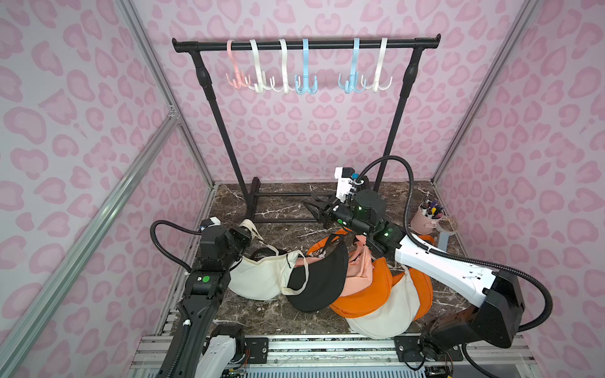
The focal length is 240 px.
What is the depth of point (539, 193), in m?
0.72
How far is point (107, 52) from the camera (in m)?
0.66
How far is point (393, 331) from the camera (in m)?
0.76
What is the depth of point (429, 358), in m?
0.72
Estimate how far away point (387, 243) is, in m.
0.54
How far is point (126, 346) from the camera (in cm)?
71.7
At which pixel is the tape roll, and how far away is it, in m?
(448, 224), 1.059 m
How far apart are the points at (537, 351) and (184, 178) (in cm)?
141.7
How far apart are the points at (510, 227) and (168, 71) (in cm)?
133.5
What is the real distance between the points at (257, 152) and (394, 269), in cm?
79.6
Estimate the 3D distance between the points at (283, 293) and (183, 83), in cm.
85.8
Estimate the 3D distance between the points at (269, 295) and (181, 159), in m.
0.69
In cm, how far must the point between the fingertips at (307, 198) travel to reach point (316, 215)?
6.2
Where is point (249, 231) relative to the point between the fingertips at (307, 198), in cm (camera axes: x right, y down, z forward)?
-18.3, 10.2, 4.1
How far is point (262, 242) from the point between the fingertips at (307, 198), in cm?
21.6
